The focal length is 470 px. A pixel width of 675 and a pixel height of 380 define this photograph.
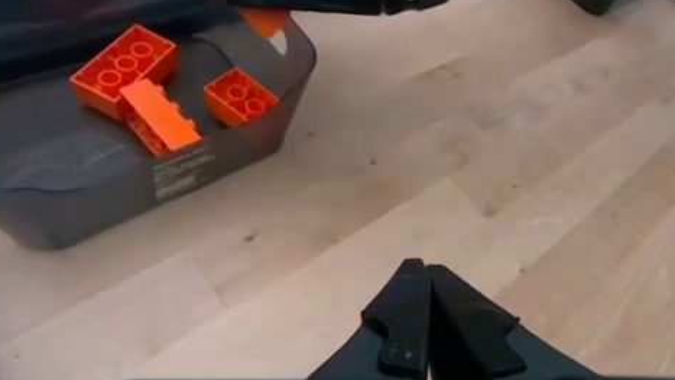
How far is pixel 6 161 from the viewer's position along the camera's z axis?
305 mm

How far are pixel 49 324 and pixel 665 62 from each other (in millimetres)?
661

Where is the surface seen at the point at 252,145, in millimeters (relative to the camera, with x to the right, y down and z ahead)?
(-55, -29, 316)

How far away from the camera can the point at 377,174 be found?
0.359 m

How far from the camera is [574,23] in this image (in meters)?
0.533

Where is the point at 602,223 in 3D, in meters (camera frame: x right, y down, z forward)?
(0.229, 0.029, 0.384)

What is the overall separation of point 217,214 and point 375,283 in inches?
4.48

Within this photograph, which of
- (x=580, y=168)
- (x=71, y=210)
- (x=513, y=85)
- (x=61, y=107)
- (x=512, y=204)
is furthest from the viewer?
(x=513, y=85)

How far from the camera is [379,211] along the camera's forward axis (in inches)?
13.47

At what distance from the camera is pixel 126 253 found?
0.290 m

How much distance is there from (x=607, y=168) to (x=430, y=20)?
22.6 cm

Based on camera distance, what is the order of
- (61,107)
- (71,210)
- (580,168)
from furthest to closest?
1. (580,168)
2. (61,107)
3. (71,210)

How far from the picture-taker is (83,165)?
1.024ft

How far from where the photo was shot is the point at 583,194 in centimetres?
39.6

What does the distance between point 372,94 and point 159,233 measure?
0.203 meters

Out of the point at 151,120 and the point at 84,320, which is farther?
the point at 151,120

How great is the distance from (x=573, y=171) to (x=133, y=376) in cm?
37.6

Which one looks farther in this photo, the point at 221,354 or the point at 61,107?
the point at 61,107

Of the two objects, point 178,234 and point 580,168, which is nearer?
point 178,234

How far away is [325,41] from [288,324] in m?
0.253

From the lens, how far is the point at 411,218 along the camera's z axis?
344 millimetres

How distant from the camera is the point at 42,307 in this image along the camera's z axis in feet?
0.873

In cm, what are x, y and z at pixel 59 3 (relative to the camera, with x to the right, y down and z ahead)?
(-17.3, -11.7, 31.4)
